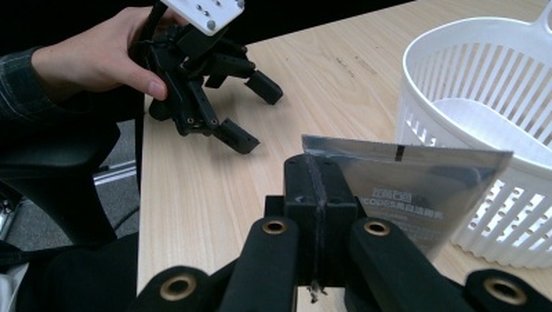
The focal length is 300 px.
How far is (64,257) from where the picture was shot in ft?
1.070

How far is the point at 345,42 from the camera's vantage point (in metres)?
0.430

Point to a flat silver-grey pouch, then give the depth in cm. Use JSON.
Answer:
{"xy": [420, 191], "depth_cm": 8.3}

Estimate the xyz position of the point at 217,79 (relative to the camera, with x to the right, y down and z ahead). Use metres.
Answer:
(-0.065, -0.086, 0.336)

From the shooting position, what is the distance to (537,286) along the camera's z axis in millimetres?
187

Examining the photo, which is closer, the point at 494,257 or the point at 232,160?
the point at 494,257

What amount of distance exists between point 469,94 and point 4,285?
451mm

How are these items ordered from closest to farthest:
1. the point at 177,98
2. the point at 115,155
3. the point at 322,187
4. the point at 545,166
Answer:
the point at 322,187, the point at 545,166, the point at 177,98, the point at 115,155

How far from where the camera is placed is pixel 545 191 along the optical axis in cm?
13.6

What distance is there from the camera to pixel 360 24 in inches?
18.14

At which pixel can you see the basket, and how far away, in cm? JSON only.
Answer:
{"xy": [485, 80], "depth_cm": 24.8}

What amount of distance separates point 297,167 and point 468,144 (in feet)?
0.345

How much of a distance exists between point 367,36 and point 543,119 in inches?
10.58

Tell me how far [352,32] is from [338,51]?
0.058m

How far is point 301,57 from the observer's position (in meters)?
0.417

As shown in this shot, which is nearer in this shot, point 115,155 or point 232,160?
point 232,160

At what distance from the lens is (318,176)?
0.088m

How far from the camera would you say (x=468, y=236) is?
191mm

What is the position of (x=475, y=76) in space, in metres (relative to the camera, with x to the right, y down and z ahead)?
(0.169, -0.067, 0.251)
